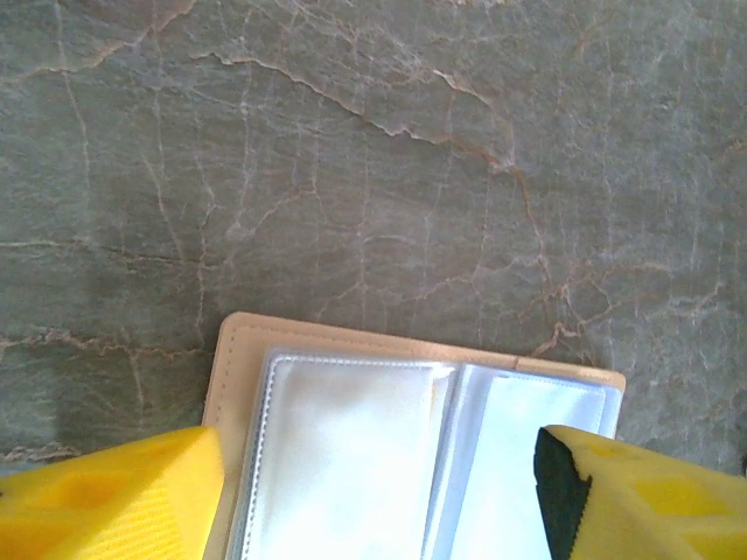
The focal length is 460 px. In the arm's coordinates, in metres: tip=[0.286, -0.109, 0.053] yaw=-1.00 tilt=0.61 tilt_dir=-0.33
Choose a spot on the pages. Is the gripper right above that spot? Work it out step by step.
Pages: pixel (378, 473)
Going straight down, the gripper lands at: (316, 402)
Error right in the image ≈ 0.018 m
Error up in the image ≈ -0.025 m
Image right, in the arm's axes = (cos(yaw), sin(yaw)) = (cos(-1.00), sin(-1.00)) = (0.540, -0.841)
Image up, in the arm's axes = (-sin(yaw), cos(yaw)) = (0.841, 0.540)
Move = error right × image right + error up × image up = 0.018 × (0.540, -0.841) + (-0.025) × (0.841, 0.540) = (-0.011, -0.029) m
Goal = tip + move = (0.286, -0.109) + (-0.011, -0.029) = (0.275, -0.138) m
Length of the move = √((-0.011)² + (-0.029)²) = 0.031 m
Lined up (within 0.02 m)? 0.031 ≥ 0.02, so no
